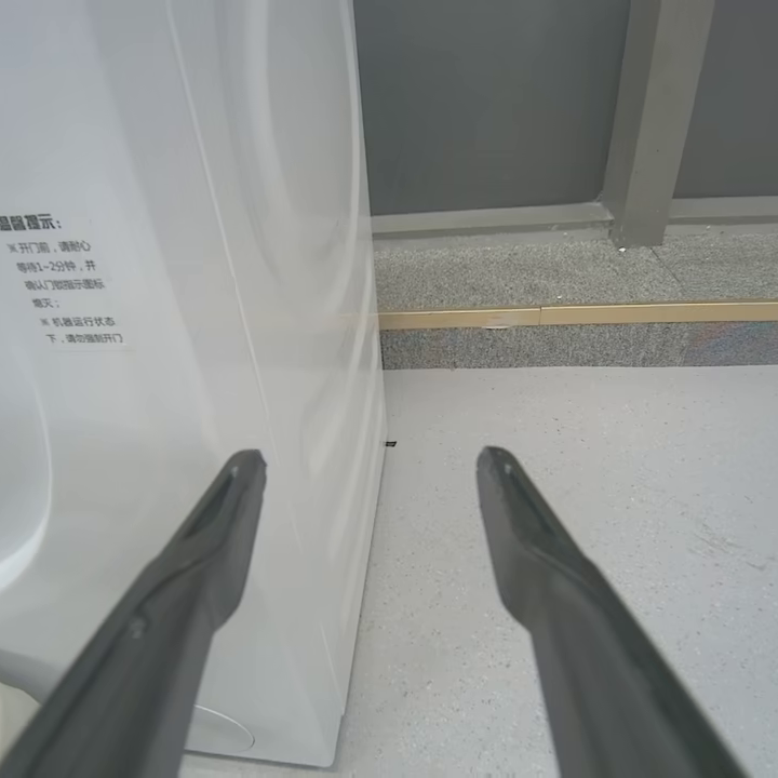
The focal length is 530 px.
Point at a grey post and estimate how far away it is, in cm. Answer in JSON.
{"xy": [669, 101], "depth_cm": 86.8}
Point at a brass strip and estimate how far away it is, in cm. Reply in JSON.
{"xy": [616, 314], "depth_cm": 86.3}
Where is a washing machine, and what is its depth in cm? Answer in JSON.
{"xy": [30, 306], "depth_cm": 18.8}
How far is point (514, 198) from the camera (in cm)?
107.4
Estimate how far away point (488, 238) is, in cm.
109.7
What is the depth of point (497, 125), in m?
1.00
